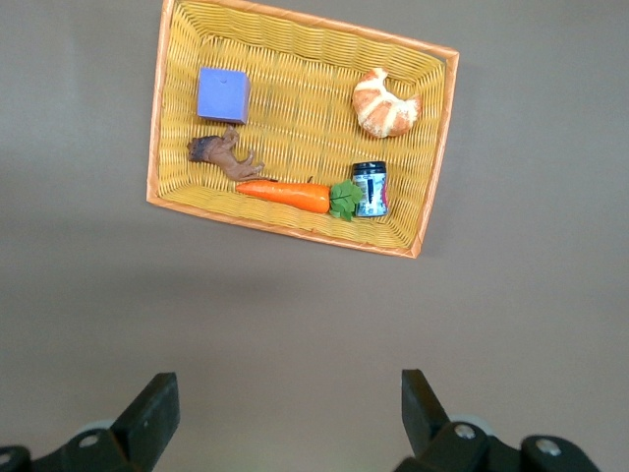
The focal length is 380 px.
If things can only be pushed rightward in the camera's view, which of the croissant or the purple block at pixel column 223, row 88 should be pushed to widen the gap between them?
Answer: the croissant
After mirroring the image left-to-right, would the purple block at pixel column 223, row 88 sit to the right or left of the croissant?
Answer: right
